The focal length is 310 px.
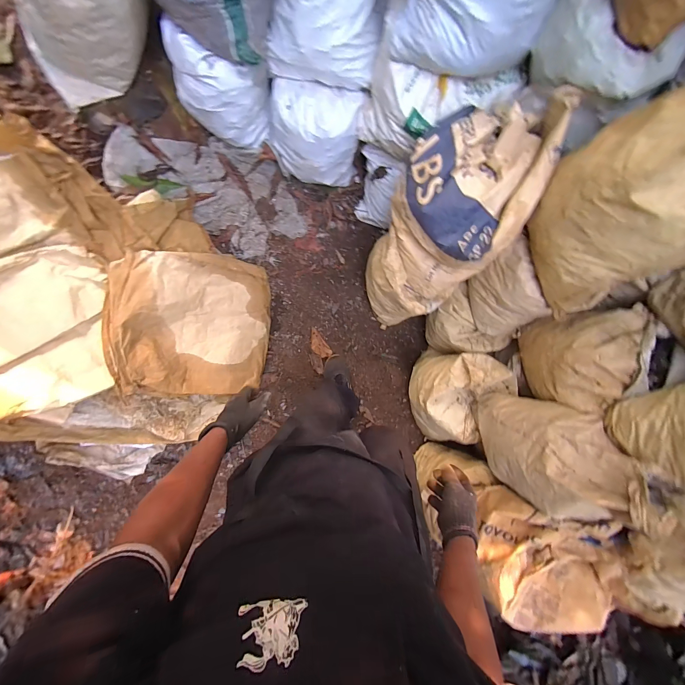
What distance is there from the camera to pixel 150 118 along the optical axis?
1.00 meters

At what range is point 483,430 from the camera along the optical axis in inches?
38.27

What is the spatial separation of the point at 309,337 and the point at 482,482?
2.662 ft

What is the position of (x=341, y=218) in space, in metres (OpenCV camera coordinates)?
(-0.003, -0.505, 1.243)

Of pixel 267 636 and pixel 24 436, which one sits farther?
pixel 24 436

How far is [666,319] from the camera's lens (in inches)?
29.09

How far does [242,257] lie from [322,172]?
0.42 m

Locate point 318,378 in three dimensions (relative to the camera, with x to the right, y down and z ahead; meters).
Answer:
(-0.101, 0.148, 1.271)

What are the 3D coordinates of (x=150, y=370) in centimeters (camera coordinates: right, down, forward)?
(-56.6, 8.2, 90.2)

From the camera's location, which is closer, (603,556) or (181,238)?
(603,556)

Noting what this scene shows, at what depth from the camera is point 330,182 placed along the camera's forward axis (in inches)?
43.86

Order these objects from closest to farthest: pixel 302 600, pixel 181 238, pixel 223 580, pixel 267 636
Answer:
pixel 267 636
pixel 302 600
pixel 223 580
pixel 181 238

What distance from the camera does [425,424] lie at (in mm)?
1176

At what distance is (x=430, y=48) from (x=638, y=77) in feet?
1.36

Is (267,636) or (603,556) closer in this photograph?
(267,636)

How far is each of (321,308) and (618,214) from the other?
942 mm

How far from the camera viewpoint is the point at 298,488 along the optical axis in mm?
403

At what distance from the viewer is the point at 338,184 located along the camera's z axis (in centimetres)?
117.3

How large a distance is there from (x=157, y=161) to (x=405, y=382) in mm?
1225

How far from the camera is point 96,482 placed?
104.9cm

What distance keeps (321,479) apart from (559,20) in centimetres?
99.9

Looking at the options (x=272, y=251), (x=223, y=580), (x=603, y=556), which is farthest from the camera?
(x=272, y=251)

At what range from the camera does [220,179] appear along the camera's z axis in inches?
43.93
